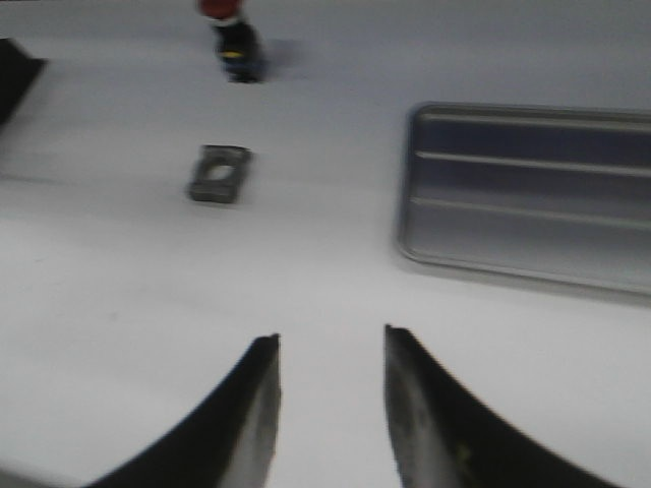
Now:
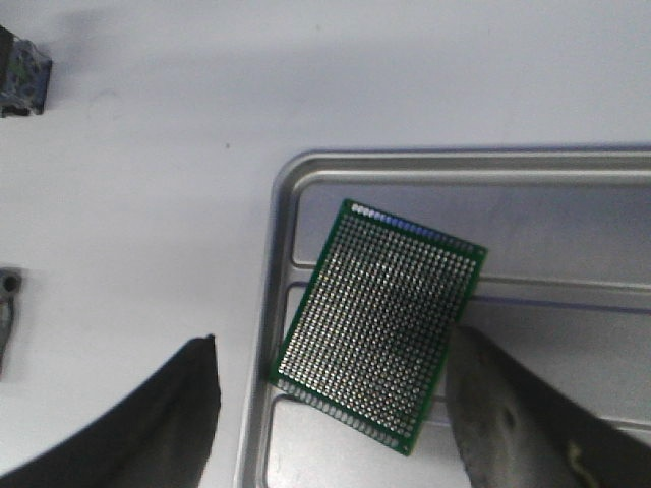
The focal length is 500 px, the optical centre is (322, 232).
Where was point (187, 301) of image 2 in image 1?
[355, 170]
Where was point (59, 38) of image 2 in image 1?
[273, 50]
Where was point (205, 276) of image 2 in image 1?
[366, 159]
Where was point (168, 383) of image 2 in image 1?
on the gripper
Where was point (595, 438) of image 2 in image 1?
on the gripper
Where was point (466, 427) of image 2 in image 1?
on the gripper
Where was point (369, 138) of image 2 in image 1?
[459, 102]
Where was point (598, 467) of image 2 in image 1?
on the gripper
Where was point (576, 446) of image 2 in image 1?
on the gripper
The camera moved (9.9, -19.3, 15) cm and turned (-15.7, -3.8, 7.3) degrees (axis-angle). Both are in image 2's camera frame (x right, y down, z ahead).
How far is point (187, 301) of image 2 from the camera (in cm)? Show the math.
In image 1: (355, 170)
Lens distortion: small
Without the rotation = (355, 170) rotated by (15.7, 3.8, -7.3) degrees = (374, 15)
Shift in y = 15 − 301 = -286 px
Pixels from centre = 15 − 232 = -217 px
Depth = (focal length × move down − pixels from centre × move ahead) / shift = (500 × (-19.3) − (-217) × 15) / (-286) = (-9650 − (-3255)) / (-286) = -6395 / (-286) = 22.4 cm
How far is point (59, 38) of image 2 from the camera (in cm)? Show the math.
In image 1: (273, 50)
Lens distortion: small
Without the rotation = (273, 50) rotated by (15.7, 3.8, -7.3) degrees = (266, -118)
Shift in x = 266 − 59 = 207 px
Pixels from centre = 266 − 322 = -56 px
Depth = (focal length × move right − pixels from centre × move ahead) / shift = (500 × 9.9 − (-56) × 15) / 207 = (4950 − (-840)) / 207 = 5790 / 207 = 28.0 cm
